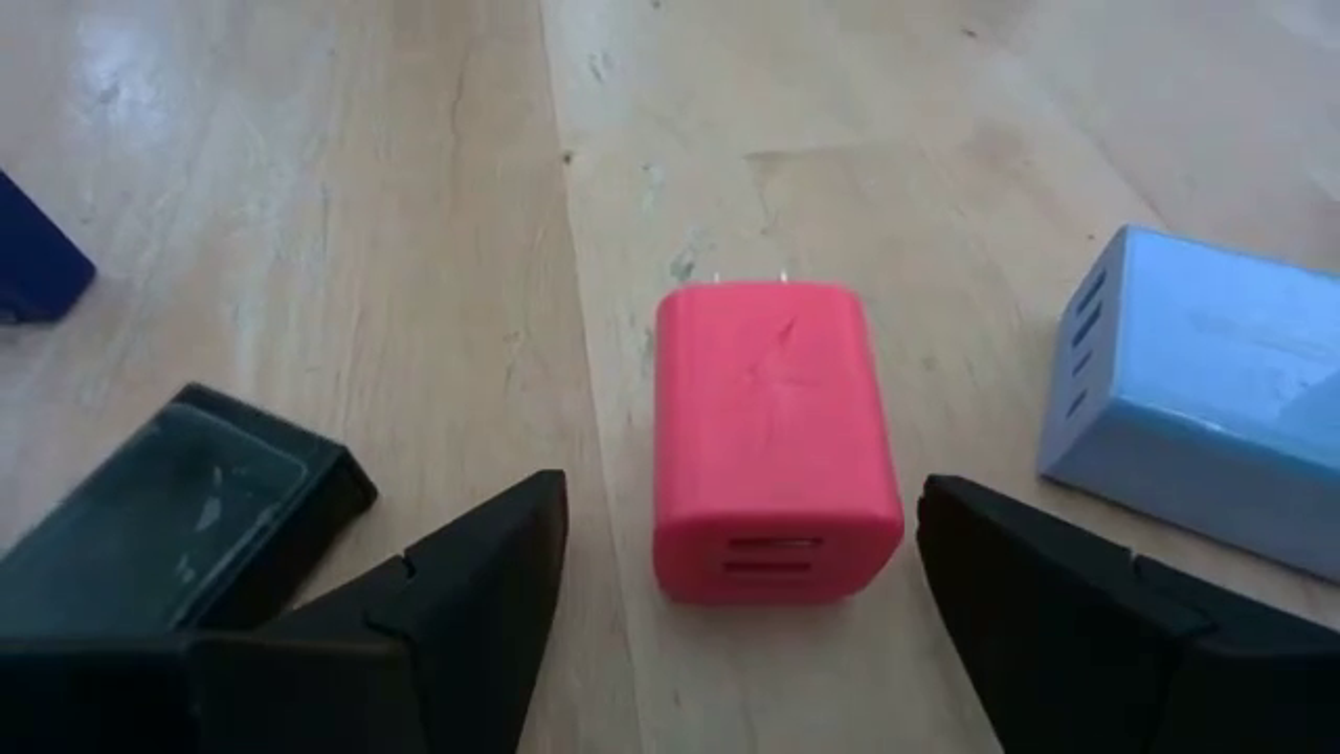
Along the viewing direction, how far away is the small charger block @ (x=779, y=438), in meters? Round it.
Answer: 0.09
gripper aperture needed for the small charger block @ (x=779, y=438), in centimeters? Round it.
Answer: 3
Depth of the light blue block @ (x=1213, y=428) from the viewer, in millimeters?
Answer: 95
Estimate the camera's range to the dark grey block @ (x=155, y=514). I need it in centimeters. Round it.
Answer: 10
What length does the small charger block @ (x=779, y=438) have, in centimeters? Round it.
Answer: 5
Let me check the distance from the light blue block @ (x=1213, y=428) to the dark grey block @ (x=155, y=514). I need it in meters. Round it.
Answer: 0.15
